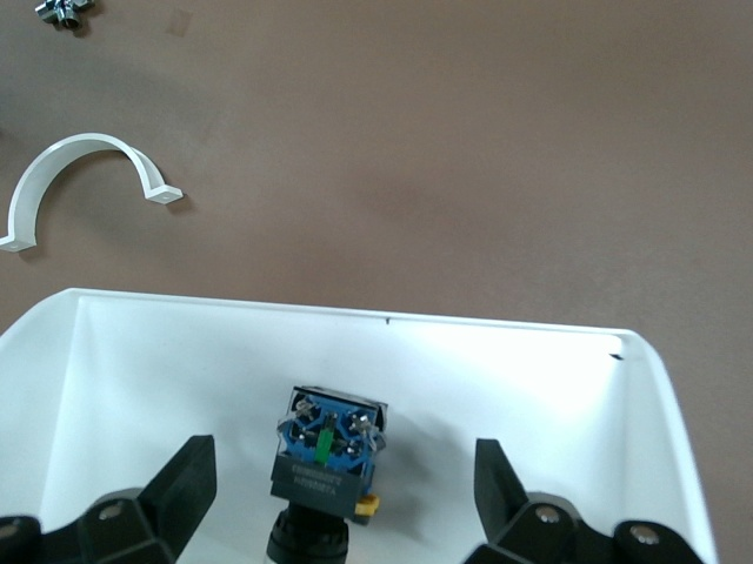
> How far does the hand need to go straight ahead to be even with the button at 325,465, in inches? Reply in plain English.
In the pointing direction, the distance still to close between the jaws and the button at 325,465 is 0.5 inches.
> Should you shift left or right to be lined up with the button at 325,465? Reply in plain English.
To grasp the button at 325,465, the jaws have to slide left.
